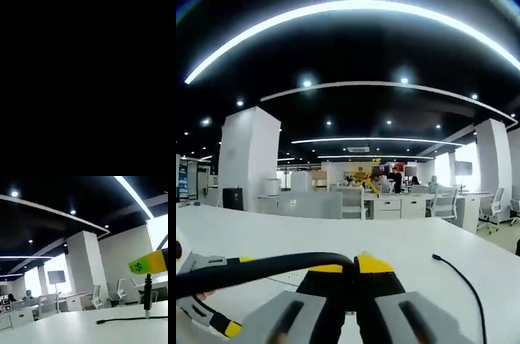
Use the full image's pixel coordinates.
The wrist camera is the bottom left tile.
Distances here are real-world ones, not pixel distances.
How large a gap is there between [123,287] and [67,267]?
2.60 m

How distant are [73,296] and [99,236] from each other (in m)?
3.18

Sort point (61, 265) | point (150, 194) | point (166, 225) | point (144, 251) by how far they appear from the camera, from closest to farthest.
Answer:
1. point (150, 194)
2. point (166, 225)
3. point (144, 251)
4. point (61, 265)

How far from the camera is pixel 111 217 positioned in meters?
4.46

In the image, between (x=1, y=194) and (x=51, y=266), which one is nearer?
(x=1, y=194)

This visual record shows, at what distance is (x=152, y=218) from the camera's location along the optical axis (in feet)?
13.49

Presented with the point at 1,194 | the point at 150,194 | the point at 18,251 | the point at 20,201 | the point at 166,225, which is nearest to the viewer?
the point at 1,194

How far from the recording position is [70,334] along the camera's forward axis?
1.434 ft

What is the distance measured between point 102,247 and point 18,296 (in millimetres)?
4210

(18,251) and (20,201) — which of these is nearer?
(20,201)

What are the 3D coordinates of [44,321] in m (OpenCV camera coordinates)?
(-0.241, 0.345, 0.805)

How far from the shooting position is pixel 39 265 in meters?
6.60

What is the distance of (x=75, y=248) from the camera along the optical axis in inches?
185.53

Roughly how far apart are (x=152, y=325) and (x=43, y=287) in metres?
6.28

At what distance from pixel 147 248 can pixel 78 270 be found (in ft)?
7.73

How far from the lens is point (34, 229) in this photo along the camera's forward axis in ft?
13.95

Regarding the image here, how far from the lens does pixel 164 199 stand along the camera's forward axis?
11.194 feet

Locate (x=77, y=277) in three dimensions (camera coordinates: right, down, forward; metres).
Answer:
(-0.210, 0.532, 4.642)

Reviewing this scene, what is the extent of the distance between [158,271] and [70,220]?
4.19m

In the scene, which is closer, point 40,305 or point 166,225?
point 40,305

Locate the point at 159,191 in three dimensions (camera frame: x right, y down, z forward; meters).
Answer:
(1.773, -1.815, 3.145)

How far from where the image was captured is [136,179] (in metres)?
2.77

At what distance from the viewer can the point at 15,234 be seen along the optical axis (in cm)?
412.0
